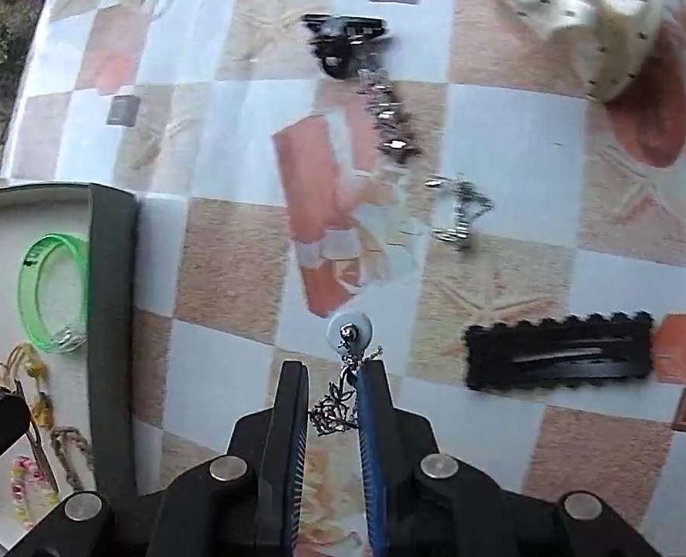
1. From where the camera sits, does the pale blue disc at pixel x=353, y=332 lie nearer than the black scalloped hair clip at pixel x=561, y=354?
yes
